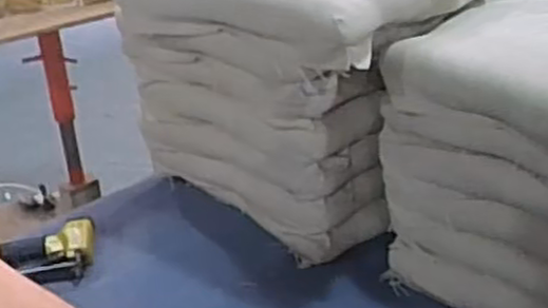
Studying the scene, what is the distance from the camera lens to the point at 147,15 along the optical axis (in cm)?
123.3

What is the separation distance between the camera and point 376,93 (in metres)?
1.133

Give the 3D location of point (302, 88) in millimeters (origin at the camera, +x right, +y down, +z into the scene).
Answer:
(41, -93, 1080)

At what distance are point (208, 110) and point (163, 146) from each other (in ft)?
0.577

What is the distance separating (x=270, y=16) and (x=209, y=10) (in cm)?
12.9

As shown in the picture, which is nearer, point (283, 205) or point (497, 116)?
point (497, 116)

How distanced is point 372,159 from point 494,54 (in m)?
0.274

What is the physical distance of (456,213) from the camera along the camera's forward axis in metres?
1.075

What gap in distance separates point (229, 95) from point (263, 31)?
187 mm

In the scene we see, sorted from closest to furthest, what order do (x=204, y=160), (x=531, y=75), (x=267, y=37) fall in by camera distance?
(x=531, y=75) < (x=267, y=37) < (x=204, y=160)

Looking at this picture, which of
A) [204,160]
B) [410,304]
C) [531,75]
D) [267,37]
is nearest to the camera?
[531,75]

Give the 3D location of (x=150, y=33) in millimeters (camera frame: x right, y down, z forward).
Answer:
(-197, -195, 1259)

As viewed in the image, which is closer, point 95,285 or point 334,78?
point 334,78

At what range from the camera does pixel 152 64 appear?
1.325 meters

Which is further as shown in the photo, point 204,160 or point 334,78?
point 204,160

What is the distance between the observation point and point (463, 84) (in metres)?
0.987

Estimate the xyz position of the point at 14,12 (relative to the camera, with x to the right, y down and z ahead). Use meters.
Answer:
(-0.513, -0.281, 1.578)

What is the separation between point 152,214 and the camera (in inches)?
52.96

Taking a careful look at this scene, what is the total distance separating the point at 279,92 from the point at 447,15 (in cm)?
28.8

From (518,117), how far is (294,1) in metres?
0.324

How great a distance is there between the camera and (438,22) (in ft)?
3.801

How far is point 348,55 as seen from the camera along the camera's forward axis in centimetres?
102.7

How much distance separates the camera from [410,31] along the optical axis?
1173mm
